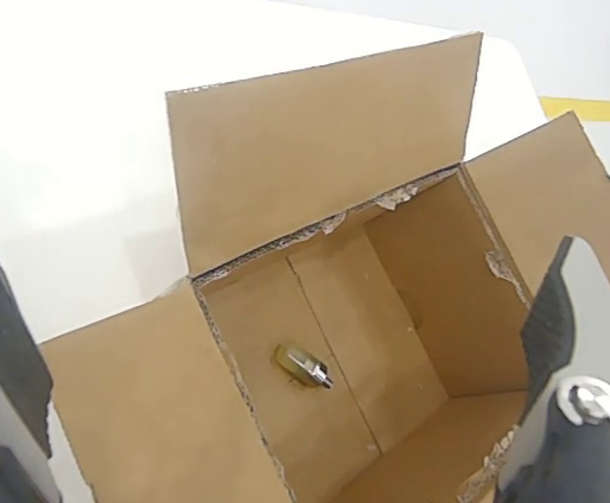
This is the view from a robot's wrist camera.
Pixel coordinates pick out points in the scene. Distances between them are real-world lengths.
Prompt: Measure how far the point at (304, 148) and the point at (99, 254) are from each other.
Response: 22.2 cm

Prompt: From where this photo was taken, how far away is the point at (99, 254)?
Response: 49.4 cm

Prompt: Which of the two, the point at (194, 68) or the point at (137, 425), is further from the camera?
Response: The point at (194, 68)

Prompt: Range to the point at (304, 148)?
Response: 38.7 cm

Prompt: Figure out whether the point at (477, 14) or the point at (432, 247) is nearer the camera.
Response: The point at (432, 247)

